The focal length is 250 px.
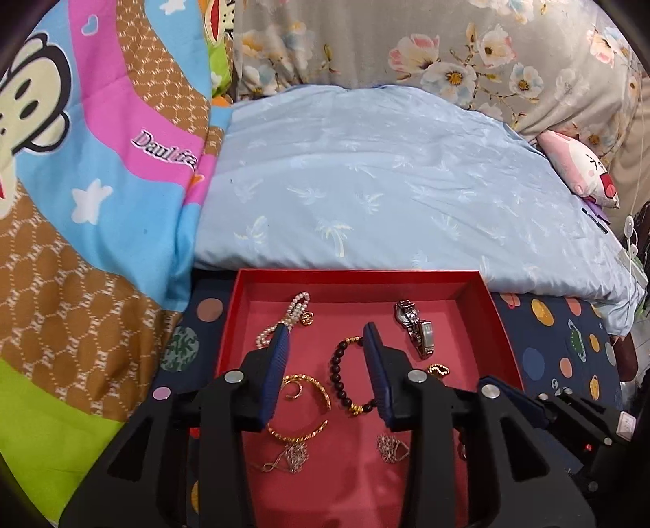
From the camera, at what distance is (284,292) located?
23.8cm

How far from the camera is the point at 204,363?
0.668 feet

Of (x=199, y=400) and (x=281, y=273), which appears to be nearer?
(x=199, y=400)

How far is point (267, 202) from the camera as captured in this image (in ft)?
0.966

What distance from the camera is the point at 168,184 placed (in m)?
0.250

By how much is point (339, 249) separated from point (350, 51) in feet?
2.715

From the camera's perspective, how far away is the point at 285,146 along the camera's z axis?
1.338ft

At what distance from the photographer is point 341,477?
14.2cm

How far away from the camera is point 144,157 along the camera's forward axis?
25.5 cm

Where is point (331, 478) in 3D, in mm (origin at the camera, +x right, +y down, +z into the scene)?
(5, 167, 142)

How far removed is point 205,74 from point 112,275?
0.448 meters

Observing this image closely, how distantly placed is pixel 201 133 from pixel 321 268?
12.06 inches

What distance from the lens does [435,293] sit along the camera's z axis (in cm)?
24.9

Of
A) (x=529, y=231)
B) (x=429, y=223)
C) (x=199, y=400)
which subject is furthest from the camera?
(x=529, y=231)

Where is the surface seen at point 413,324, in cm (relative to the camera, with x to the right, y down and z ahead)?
(8.7, 5.9, 23.1)

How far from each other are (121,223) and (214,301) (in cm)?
13.8

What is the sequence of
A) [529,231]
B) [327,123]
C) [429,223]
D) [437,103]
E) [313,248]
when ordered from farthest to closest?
[437,103]
[327,123]
[529,231]
[429,223]
[313,248]

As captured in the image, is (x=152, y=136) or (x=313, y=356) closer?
(x=313, y=356)

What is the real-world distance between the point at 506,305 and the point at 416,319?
0.142 metres

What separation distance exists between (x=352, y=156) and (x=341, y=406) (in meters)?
0.368

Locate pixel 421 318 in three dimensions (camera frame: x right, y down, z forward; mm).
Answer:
(101, 57, 245)

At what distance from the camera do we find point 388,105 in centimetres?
68.6

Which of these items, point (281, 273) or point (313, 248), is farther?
point (313, 248)
